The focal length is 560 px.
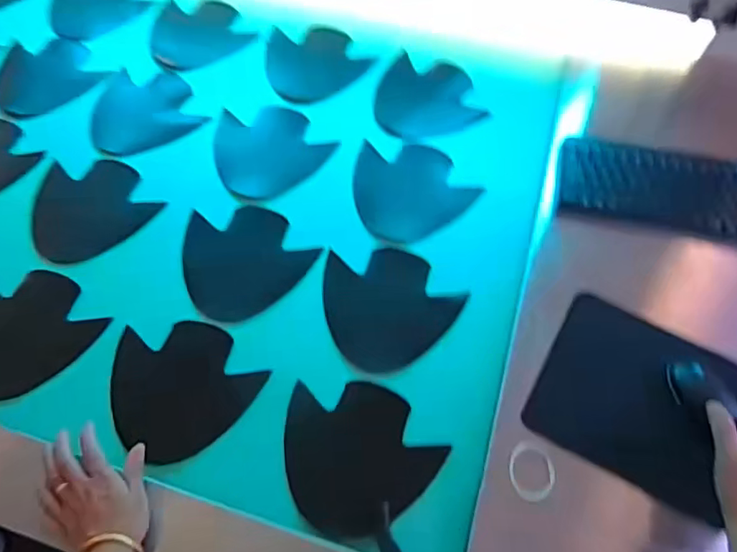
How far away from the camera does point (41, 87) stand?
3.138ft

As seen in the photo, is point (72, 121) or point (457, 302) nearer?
point (457, 302)

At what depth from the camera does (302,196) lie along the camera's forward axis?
85.8cm

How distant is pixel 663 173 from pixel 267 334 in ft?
2.02

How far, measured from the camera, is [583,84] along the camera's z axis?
0.94 metres

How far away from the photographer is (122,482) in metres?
0.59

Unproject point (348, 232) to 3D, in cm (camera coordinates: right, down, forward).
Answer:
(-3.1, -6.4, 83.3)

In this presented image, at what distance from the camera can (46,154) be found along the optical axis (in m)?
0.88

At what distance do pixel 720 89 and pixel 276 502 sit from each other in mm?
1038

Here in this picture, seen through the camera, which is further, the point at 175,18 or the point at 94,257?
the point at 175,18

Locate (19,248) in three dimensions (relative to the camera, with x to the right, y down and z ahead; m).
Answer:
(-0.509, -0.040, 0.794)

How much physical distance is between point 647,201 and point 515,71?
0.33 meters

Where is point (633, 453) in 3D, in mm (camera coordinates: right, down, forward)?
(337, 226, 719)

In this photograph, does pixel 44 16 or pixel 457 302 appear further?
pixel 44 16

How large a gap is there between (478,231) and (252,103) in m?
0.44

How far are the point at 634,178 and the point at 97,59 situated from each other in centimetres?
91.6

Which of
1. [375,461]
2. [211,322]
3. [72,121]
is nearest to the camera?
[375,461]

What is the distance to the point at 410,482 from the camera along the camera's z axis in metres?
0.66

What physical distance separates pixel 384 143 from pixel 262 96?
0.757ft

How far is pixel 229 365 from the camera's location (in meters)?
0.71

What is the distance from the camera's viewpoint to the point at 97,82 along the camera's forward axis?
966 millimetres

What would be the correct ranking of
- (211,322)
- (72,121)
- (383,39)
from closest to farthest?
(211,322), (72,121), (383,39)

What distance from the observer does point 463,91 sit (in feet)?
3.19
